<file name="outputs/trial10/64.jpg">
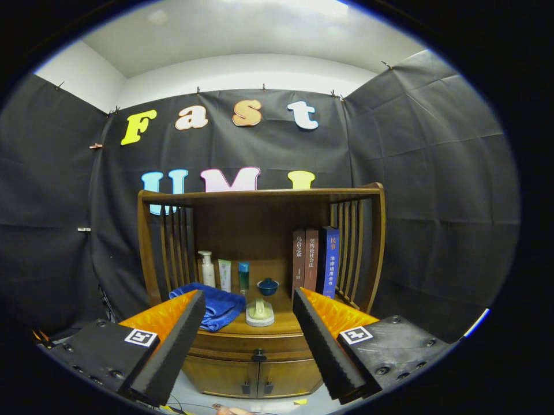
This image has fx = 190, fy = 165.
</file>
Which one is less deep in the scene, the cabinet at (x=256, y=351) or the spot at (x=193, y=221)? The cabinet at (x=256, y=351)
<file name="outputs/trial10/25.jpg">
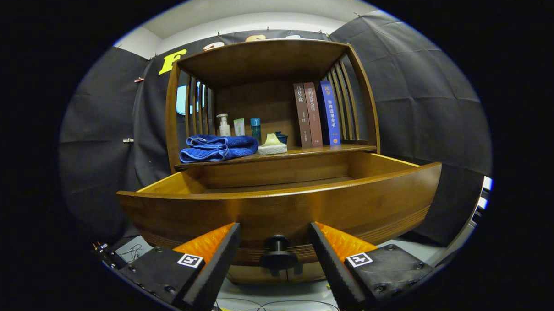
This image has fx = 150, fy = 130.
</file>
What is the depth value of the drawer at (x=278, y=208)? 12.7 centimeters
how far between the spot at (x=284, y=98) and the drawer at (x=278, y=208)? 63.2 centimeters
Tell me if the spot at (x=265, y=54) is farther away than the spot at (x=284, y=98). No
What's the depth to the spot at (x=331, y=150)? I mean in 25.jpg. 32.5 centimeters
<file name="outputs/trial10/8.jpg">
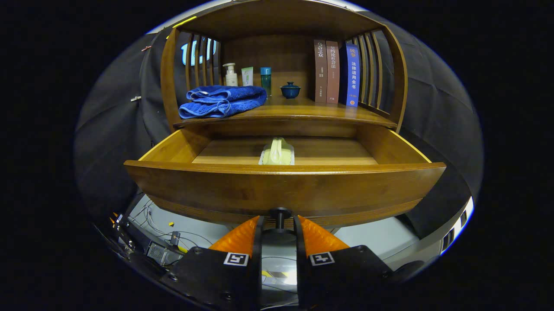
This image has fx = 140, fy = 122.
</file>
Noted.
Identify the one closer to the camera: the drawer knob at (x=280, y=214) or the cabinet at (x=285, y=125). The drawer knob
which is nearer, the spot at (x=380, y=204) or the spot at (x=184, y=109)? The spot at (x=380, y=204)
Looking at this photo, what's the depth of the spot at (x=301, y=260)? 6.4 centimeters
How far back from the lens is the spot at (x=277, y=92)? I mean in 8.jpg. 52.5 centimeters
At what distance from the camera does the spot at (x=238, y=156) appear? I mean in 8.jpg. 34.6 centimeters
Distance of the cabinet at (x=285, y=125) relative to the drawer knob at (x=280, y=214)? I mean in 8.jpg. 32.9 centimeters
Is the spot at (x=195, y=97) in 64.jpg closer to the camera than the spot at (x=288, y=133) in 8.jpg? No
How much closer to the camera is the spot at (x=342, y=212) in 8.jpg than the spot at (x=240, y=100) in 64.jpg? 97.3 centimeters
